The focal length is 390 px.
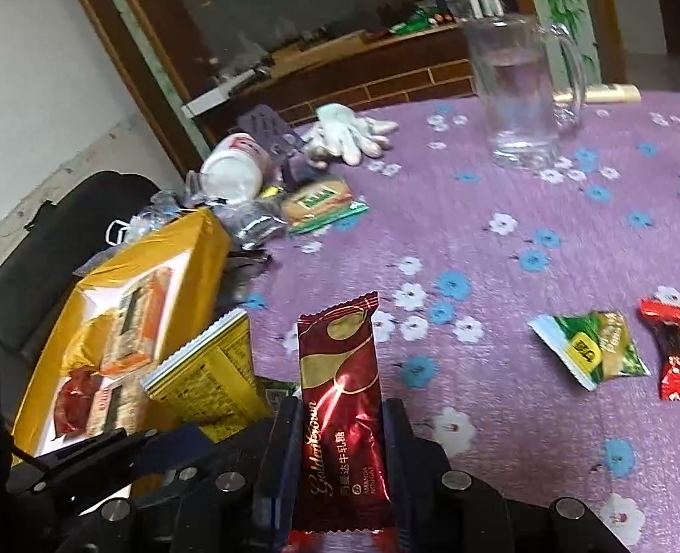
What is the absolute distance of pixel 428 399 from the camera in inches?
7.88

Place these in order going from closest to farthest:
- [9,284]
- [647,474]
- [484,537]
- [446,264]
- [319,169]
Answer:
[484,537], [647,474], [446,264], [319,169], [9,284]

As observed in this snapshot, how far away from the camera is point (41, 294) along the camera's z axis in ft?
3.215

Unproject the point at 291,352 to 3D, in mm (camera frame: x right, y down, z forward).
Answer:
(-34, 53, 265)

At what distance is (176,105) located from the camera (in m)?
1.506

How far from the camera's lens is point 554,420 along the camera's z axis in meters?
0.161

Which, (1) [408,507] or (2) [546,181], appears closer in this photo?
(1) [408,507]

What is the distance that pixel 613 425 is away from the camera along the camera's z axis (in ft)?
0.470

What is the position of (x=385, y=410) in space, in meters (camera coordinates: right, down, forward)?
(0.014, 0.041, 0.113)

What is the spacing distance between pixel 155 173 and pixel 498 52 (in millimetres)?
1782

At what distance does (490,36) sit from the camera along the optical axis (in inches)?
10.87

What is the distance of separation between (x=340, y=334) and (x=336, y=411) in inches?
1.11

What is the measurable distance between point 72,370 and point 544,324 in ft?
1.324

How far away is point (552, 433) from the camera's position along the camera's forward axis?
15.6cm

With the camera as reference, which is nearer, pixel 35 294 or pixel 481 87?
pixel 481 87

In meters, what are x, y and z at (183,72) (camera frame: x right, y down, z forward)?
(-0.615, -0.824, 1.285)

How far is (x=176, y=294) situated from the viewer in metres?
0.267

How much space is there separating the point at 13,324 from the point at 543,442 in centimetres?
133.9

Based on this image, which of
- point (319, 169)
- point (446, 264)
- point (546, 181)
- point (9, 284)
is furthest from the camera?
point (9, 284)

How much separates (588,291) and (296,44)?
4.579ft

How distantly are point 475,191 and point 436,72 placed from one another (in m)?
0.837

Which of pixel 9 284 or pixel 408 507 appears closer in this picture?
pixel 408 507

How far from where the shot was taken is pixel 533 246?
25.9 centimetres
